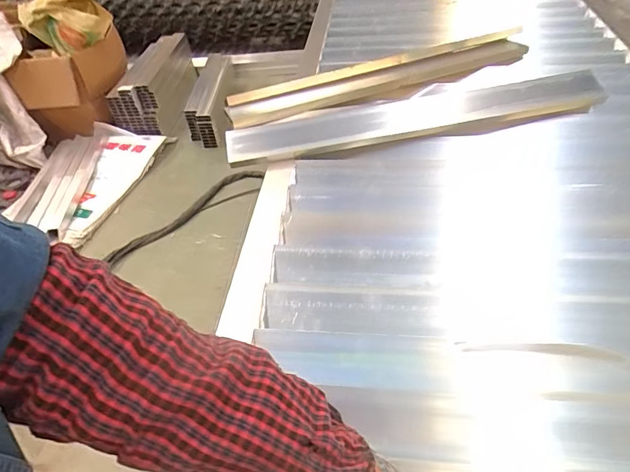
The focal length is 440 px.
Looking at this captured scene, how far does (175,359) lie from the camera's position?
1.026ft

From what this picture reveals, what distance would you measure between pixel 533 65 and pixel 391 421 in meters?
0.94

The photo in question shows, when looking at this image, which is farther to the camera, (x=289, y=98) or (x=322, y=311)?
(x=289, y=98)

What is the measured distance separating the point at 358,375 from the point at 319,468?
0.775ft

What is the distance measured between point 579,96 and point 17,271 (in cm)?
97.3

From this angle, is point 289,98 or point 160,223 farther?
point 160,223

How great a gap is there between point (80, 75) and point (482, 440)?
2477 millimetres

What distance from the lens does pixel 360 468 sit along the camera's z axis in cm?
34.0

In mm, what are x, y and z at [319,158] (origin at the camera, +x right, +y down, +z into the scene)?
(8, -150, 844)

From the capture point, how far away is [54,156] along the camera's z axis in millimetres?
2322

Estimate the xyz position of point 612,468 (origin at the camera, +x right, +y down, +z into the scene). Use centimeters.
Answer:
(31.1, 24.3, 45.6)

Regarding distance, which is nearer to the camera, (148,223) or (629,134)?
(629,134)

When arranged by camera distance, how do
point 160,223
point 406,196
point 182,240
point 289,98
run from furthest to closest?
point 160,223
point 182,240
point 289,98
point 406,196

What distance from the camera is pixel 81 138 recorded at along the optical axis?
234.0 cm

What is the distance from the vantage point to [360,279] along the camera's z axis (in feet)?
2.17

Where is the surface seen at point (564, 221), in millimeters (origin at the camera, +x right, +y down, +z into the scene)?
(398, -24, 699)

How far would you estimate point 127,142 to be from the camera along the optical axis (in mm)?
2299

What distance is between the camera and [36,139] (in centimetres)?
222.8

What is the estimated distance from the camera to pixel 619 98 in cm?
91.9

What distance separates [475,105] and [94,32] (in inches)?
80.57

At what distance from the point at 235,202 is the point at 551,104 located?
144.6cm

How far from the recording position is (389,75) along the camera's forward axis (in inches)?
38.30

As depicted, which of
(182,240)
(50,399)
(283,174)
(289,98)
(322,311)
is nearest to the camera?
(50,399)
